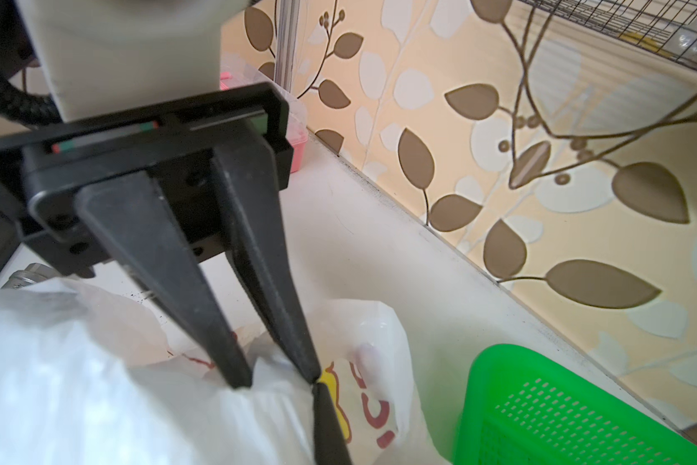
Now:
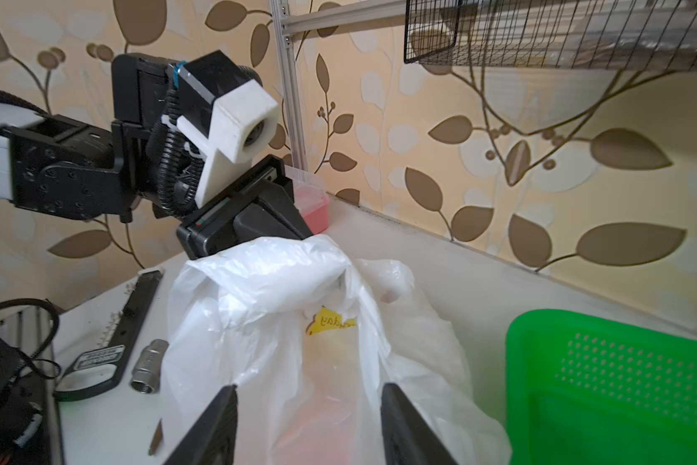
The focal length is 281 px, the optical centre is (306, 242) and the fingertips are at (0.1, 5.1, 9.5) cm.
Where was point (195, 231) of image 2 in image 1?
[36, 163]
